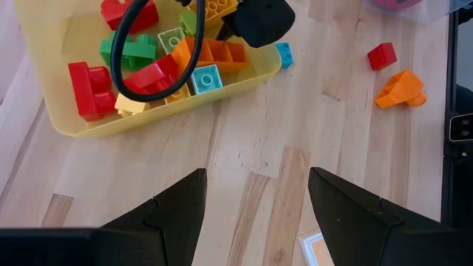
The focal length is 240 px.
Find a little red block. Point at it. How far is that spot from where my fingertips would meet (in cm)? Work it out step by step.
Where the fingertips would meet: at (260, 177), depth: about 11.0 cm
Little red block: at (381, 56), depth: about 37.3 cm
Ahead = object depth - fingertip depth = 37.3 - 11.0 = 26.3 cm
Right of the fingertips: about 21.6 cm
Down from the fingertips: about -14.3 cm
Total distance = sqrt(ahead^2 + right^2 + down^2) = sqrt(26.3^2 + 21.6^2 + (-14.3)^2) = 36.9 cm
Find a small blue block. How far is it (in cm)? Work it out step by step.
Pixel: (205, 78)
Edges: (192, 82), (219, 75)
Size in pixels = sqrt((219 - 192)^2 + (82 - 75)^2) = 28 px
Real size: about 3.5 cm
Depth = focal length * real size / size in pixels = 240 * 3.5 / 28 = 30.0 cm
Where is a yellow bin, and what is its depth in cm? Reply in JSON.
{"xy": [66, 29], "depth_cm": 31.1}
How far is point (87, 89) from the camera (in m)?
0.272
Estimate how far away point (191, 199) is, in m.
0.078
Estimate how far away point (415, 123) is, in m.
0.394
